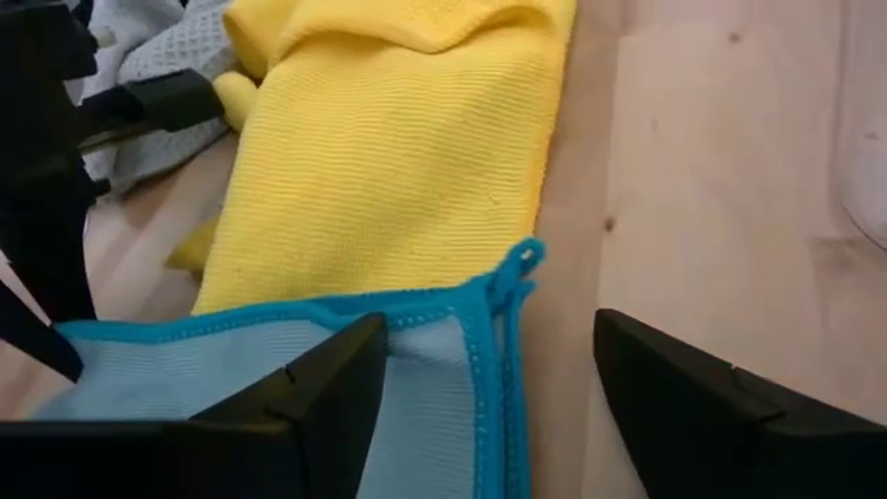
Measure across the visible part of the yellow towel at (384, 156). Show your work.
True size: about 9.5 cm
Endpoints: (237, 156), (545, 156)
Apparent size = 545 - 237 = 308 px
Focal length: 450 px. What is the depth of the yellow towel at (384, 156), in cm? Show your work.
Distance from the camera = focal length * true size / apparent size = 450 * 9.5 / 308 = 13.9 cm
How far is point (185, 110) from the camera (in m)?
0.18
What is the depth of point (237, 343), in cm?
12.4
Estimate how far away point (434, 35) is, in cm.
14.4
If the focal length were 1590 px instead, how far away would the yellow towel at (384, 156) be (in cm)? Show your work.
Distance from the camera = focal length * true size / apparent size = 1590 * 9.5 / 308 = 49.0 cm
